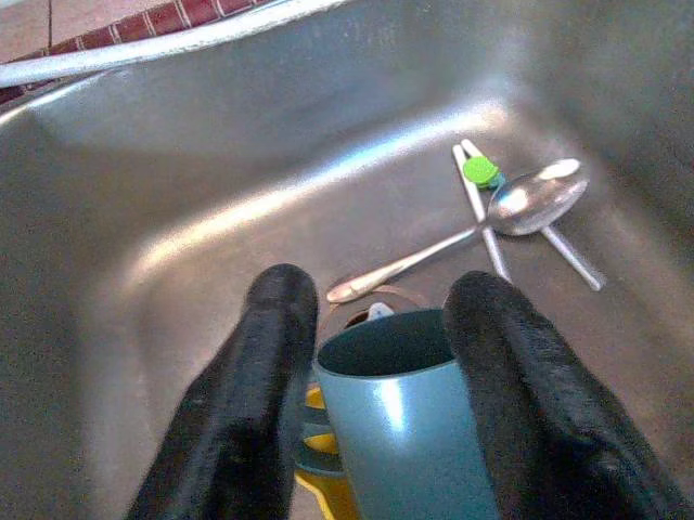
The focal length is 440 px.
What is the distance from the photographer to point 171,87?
233 millimetres

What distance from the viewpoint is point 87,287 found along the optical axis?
270mm

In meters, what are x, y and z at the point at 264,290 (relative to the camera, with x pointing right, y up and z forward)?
(-0.017, -0.007, 0.087)

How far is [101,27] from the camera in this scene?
0.754 ft

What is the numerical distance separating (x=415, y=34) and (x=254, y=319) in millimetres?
240

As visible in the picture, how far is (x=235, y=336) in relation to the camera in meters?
0.073

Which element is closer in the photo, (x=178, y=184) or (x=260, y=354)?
(x=260, y=354)

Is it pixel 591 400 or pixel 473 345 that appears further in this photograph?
pixel 473 345

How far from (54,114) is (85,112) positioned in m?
0.014

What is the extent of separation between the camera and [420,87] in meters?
0.296

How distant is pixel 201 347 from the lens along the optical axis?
0.991 feet

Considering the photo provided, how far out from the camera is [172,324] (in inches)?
12.06

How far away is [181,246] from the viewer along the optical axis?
12.37 inches

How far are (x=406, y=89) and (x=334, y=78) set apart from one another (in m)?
0.055

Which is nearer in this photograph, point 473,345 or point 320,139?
point 473,345

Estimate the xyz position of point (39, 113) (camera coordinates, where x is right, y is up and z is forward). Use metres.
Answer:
(-0.158, 0.073, 0.221)

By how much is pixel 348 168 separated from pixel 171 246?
140 millimetres
